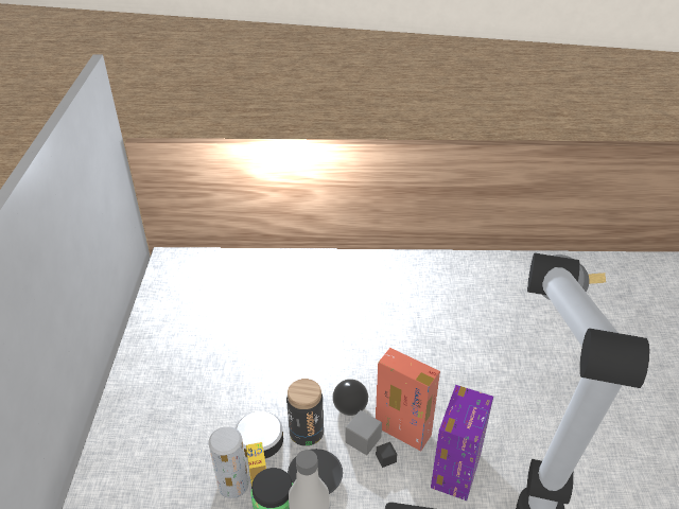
farther of the can @ [261, 432] and the jar @ [271, 489]: can
range offset the point at [543, 181] behind the point at [385, 422] (m): 0.29
the block @ [386, 454] observed depth (m): 1.20
3D dist the can @ [261, 432] to the point at [385, 422] (m): 0.22
real distance the jar @ [271, 489] to the block @ [386, 454] (m): 0.24
